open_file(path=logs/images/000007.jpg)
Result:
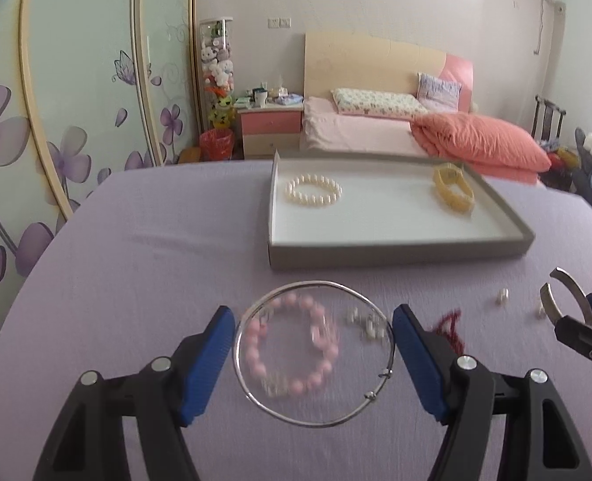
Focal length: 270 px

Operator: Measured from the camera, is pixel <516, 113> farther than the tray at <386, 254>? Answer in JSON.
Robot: {"value": true}
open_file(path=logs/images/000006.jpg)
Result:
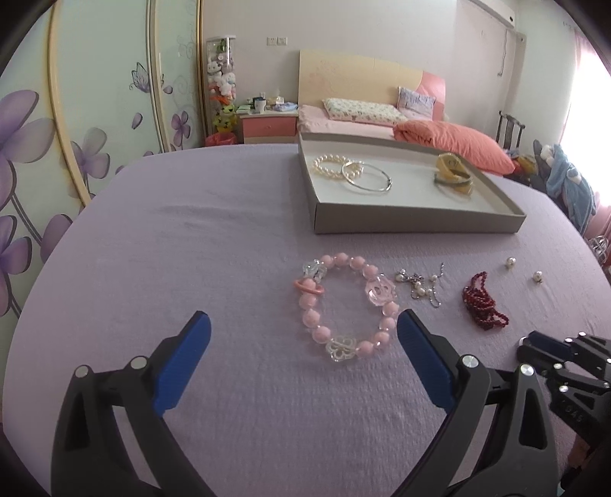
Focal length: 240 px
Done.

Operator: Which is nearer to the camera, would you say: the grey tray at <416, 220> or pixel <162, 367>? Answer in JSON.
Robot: {"value": "pixel <162, 367>"}
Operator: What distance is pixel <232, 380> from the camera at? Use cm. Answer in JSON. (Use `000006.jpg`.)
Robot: {"value_cm": 12.4}
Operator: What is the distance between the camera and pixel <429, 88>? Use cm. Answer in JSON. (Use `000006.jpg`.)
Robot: {"value_cm": 167.3}
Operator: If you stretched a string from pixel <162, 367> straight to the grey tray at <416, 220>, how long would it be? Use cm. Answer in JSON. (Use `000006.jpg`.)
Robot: {"value_cm": 23.6}
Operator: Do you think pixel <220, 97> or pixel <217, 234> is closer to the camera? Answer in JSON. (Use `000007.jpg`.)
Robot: {"value": "pixel <217, 234>"}
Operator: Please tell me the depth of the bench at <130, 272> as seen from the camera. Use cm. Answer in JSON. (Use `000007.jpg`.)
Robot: {"value_cm": 25.6}
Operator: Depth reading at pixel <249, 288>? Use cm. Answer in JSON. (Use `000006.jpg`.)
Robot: {"value_cm": 17.5}
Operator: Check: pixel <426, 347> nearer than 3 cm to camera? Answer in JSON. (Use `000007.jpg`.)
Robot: {"value": false}
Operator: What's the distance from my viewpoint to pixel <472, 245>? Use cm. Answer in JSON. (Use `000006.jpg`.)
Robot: {"value_cm": 22.7}
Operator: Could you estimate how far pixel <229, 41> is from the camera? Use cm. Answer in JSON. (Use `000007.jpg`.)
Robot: {"value_cm": 163.2}
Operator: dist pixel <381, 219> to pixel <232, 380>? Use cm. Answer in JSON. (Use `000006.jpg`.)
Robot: {"value_cm": 18.4}
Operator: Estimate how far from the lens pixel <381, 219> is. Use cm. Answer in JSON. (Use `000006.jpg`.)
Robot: {"value_cm": 21.4}
